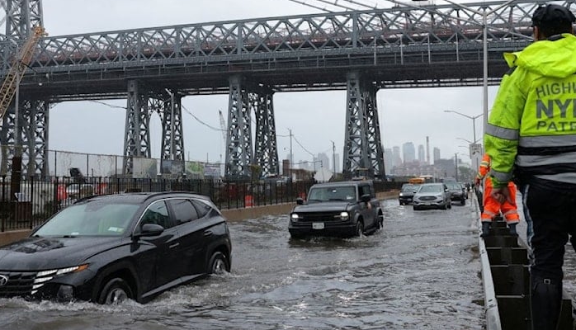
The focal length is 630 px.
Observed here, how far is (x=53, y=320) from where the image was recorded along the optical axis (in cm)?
622

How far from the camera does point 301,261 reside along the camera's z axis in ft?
41.3

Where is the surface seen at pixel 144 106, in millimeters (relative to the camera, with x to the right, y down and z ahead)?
(-16140, -6564, 70721)

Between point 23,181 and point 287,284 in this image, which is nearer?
point 287,284

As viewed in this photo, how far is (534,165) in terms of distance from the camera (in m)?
3.58

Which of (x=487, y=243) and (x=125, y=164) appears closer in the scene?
(x=487, y=243)

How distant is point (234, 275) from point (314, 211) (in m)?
6.94

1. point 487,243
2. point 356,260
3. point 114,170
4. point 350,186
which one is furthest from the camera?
point 114,170

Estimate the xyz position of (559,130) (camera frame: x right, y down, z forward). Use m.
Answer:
(1.52, -0.19, 3.53)

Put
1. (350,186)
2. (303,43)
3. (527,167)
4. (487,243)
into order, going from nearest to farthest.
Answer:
1. (527,167)
2. (487,243)
3. (350,186)
4. (303,43)

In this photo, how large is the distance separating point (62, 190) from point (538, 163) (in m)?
18.3

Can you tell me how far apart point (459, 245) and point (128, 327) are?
32.4ft

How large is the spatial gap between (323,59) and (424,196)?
107ft

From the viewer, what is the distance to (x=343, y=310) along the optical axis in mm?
7323

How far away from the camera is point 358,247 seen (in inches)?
591

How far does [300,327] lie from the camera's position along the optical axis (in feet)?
21.1

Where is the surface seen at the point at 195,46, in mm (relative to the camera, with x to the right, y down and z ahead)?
(-10530, -13430, 70887)

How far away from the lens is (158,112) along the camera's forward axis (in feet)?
243

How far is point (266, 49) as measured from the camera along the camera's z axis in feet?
225

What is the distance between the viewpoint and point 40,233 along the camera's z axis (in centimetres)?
800

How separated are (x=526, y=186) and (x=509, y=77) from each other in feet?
2.11

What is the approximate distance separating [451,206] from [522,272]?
33.5 metres
